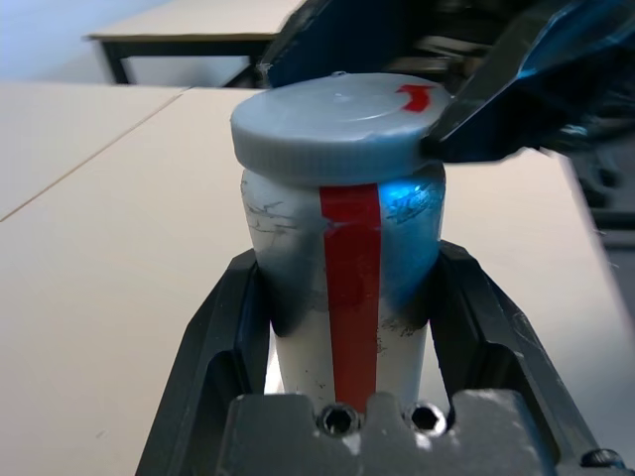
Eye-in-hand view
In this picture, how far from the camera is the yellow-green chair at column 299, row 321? can't see any yellow-green chair
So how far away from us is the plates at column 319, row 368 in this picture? not in view
